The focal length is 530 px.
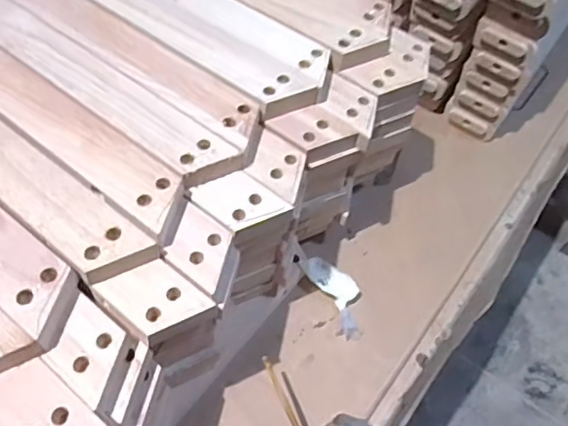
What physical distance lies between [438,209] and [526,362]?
930 mm

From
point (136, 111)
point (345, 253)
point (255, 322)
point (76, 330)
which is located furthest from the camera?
point (345, 253)

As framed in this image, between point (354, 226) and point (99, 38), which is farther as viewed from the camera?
point (354, 226)

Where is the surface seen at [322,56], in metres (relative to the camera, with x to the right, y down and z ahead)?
(0.032, -0.132, 0.441)

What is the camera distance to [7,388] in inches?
12.13

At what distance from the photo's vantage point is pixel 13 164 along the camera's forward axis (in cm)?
36.2

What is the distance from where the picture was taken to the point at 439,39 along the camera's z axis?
586 millimetres

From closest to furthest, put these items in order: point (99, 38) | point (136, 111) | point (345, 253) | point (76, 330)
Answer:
point (76, 330) → point (136, 111) → point (99, 38) → point (345, 253)

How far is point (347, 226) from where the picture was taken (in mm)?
583

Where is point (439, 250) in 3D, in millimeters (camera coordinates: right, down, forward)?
(164, 39, 575)

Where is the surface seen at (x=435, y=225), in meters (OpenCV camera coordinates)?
(0.165, 0.013, 0.591)

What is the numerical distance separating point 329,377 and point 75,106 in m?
0.323

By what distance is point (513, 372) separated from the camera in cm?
133.0

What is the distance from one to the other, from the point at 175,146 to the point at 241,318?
197 mm

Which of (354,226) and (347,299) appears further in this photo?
(354,226)

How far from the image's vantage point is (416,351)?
1.709ft

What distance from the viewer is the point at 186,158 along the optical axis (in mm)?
378

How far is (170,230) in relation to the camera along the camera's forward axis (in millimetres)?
364

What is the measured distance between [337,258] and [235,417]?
0.612 feet

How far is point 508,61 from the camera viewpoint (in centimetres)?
55.8

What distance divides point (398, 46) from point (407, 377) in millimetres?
307

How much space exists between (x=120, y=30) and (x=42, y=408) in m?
0.302

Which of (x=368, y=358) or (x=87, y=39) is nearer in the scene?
(x=87, y=39)
